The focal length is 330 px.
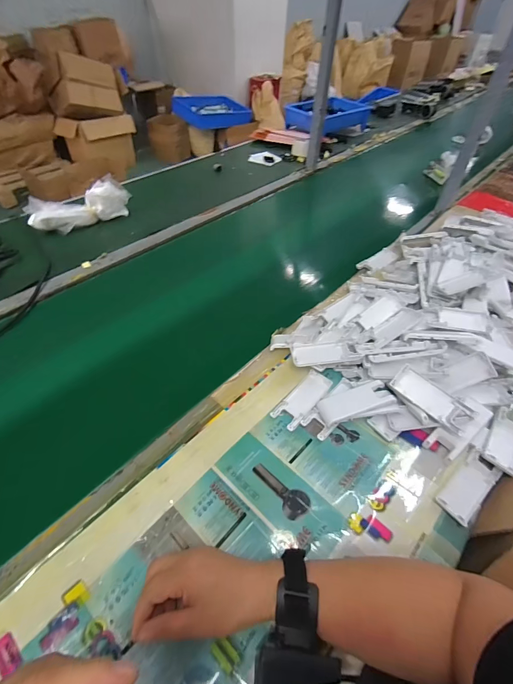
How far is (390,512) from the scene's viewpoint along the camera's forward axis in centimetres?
39.0

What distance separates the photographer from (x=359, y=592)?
0.982ft

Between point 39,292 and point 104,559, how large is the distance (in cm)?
51.3

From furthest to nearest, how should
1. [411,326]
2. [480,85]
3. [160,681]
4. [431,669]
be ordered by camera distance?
[480,85] > [411,326] > [160,681] > [431,669]

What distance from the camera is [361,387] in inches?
18.93

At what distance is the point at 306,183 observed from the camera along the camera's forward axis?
112.2 centimetres

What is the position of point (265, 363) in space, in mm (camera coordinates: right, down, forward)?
(15, 35, 537)

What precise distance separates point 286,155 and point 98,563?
1.221 meters

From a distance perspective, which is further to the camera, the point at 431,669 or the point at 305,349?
the point at 305,349

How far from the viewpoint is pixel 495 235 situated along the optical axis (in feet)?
2.256

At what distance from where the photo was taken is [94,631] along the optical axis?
0.317m

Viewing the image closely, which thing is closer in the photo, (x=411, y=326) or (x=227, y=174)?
(x=411, y=326)

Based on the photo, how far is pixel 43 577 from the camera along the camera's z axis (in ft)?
1.102

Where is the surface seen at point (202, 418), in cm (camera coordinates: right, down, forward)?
(-7.5, 10.7, 46.4)

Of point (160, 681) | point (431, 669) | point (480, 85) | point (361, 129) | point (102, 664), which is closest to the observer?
point (102, 664)

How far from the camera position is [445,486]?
414mm

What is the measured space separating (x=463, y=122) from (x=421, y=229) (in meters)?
1.620

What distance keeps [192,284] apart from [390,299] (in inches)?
16.22

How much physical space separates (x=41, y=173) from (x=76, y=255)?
196.8cm

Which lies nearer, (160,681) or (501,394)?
(160,681)

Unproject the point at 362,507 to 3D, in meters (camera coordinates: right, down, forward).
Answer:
(0.126, 0.196, 0.394)

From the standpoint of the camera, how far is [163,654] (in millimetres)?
309

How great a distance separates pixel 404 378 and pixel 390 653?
296 mm
